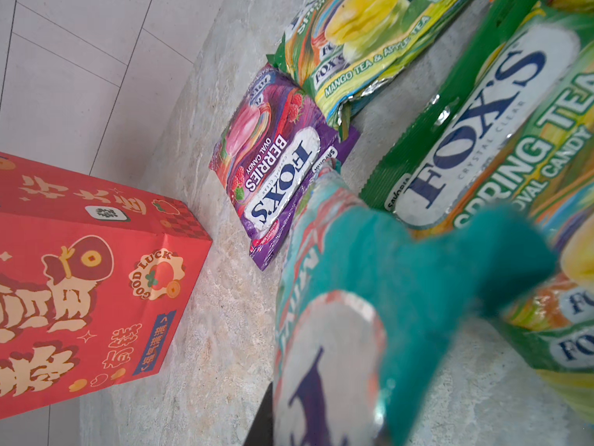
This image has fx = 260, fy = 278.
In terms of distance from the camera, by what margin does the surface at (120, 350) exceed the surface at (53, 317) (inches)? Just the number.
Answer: 2.5
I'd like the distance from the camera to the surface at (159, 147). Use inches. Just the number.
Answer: 20.0
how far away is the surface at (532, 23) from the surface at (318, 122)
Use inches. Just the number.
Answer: 5.1
